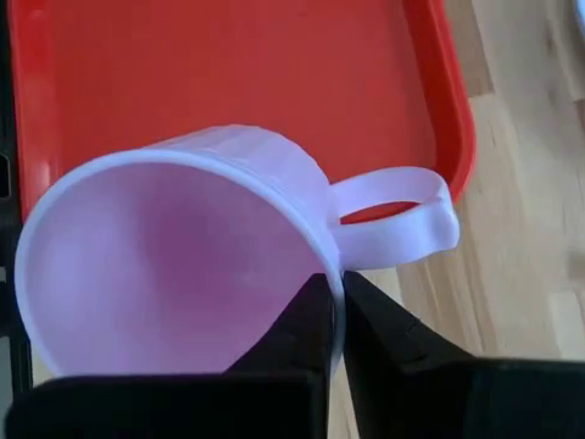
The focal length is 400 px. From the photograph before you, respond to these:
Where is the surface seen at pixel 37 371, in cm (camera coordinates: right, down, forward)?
(-21.9, 13.0, 33.8)

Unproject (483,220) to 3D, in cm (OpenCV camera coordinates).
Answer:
(12.7, 0.0, 26.2)

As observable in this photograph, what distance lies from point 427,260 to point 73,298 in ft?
0.714

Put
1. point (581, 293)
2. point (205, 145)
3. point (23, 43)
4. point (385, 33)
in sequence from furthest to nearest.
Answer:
point (23, 43) → point (385, 33) → point (581, 293) → point (205, 145)

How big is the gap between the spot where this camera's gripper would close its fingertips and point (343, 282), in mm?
13

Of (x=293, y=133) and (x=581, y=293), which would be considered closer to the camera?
(x=581, y=293)

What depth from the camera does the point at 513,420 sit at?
0.117ft

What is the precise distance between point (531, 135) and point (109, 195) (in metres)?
0.261

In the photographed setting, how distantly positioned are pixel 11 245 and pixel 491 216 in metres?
0.396

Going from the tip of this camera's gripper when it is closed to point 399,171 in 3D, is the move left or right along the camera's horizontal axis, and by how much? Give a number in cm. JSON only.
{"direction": "right", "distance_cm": 2.6}

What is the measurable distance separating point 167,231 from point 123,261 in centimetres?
1.8

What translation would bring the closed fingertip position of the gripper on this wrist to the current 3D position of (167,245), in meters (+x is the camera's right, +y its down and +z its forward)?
(-0.058, -0.009, 0.038)

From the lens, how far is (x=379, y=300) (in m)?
0.084

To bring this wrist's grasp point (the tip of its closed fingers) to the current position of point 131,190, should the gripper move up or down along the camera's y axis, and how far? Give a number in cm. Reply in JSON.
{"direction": "up", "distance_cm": 2.8}

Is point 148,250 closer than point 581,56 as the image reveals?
Yes

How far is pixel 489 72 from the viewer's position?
271mm

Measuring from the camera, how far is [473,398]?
3.7cm

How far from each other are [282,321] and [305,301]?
0.011 m

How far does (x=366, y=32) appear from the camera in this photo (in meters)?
0.294

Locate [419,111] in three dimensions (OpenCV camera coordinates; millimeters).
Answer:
(90, -76, 278)

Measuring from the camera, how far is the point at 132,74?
344mm

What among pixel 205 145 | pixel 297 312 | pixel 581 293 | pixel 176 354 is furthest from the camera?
pixel 581 293

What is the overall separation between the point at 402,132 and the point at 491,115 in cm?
6.0

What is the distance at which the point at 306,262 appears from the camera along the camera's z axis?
0.139 metres

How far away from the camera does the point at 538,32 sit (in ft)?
0.870

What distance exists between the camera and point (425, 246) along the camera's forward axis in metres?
0.100

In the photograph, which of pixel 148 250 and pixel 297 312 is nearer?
pixel 297 312
